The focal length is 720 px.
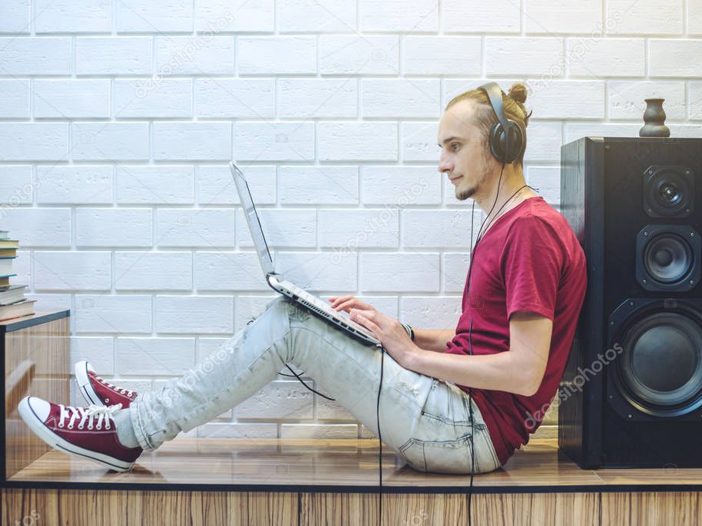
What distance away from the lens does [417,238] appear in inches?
80.5

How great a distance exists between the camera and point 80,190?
2039 mm

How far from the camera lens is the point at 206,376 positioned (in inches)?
63.2

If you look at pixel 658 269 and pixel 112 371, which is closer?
pixel 658 269

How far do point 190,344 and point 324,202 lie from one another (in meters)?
0.56

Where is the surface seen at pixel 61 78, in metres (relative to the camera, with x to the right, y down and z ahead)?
(-0.83, -0.53, 2.04)

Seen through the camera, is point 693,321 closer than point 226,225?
Yes

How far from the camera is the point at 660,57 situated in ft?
6.76

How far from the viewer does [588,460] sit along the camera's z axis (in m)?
1.69

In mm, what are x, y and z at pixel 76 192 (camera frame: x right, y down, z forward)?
(-786, -201, 2039)

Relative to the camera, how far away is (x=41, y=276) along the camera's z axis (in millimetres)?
2041

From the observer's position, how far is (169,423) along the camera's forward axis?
1.60m

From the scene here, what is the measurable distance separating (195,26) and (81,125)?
0.43m

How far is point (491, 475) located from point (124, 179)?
1.27 metres

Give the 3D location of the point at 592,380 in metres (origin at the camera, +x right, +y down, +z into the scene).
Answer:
(0.56, 0.28, 1.68)

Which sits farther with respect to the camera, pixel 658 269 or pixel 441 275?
pixel 441 275

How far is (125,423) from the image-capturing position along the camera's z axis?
1611 mm

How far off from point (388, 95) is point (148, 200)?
0.75 meters

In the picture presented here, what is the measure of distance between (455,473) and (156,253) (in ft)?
3.35

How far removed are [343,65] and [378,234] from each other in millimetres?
488

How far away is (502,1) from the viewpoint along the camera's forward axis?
2037 mm
